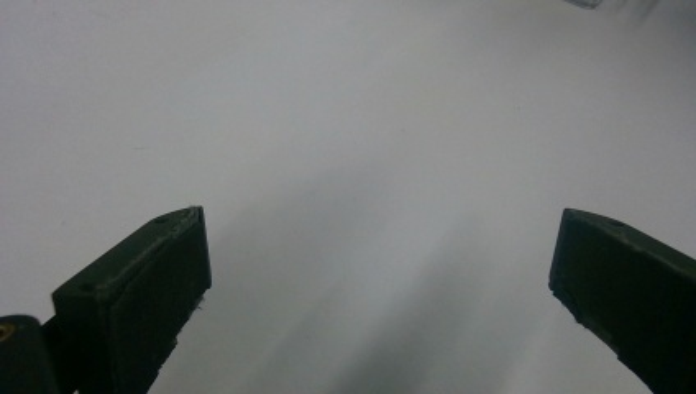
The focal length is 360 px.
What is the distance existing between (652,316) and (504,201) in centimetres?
10.8

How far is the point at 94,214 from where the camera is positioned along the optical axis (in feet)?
0.516

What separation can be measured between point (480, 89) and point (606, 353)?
148 millimetres

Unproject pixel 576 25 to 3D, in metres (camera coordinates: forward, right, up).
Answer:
(0.255, 0.165, 0.124)

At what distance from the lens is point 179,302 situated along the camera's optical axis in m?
0.074

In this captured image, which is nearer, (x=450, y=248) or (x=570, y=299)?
(x=570, y=299)

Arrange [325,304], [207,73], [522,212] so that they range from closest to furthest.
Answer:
[325,304], [522,212], [207,73]

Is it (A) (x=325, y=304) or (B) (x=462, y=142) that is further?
(B) (x=462, y=142)

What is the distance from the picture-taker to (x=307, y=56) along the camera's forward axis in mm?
222

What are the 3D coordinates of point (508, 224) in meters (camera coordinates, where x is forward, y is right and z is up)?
(0.164, 0.074, -0.012)

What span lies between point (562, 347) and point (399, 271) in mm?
67

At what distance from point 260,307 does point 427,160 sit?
10.6 centimetres

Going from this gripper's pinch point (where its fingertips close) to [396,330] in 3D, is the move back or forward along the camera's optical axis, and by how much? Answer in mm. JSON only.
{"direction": "forward", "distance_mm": 23}

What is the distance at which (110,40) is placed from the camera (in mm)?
223

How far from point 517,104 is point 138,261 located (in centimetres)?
21.0

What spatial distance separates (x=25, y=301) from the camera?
13.6cm

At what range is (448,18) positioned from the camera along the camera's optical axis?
0.828 feet

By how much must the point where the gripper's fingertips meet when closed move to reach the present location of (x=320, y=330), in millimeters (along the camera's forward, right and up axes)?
(21, -20, -43)

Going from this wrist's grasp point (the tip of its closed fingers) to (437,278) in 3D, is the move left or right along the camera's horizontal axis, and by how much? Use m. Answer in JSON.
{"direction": "right", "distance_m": 0.028}

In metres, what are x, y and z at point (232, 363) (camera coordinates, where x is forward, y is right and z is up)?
(0.128, -0.042, -0.060)

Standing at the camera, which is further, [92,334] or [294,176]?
[294,176]

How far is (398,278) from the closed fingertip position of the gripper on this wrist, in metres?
0.044

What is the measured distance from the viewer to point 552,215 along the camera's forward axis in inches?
6.60

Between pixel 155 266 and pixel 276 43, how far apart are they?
198mm

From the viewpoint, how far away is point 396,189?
17.2cm

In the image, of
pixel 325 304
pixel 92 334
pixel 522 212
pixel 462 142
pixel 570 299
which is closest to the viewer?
pixel 92 334

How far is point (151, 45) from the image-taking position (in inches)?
8.75
